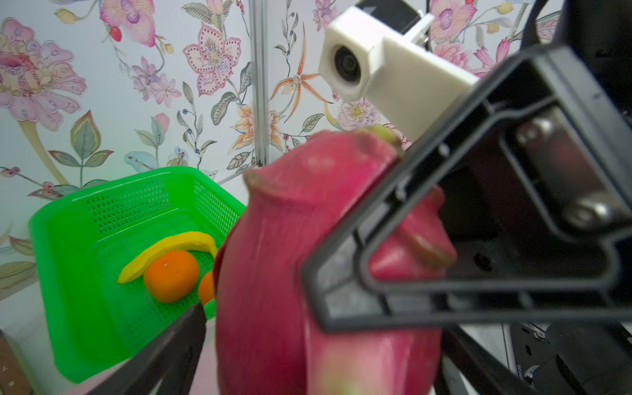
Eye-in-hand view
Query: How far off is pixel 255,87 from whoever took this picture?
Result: approximately 70.3 centimetres
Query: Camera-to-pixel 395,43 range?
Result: approximately 10.1 centimetres
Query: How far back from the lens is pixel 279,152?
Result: approximately 79.3 centimetres
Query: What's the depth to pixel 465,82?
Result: approximately 9.1 centimetres
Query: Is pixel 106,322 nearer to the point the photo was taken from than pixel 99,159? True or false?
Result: true
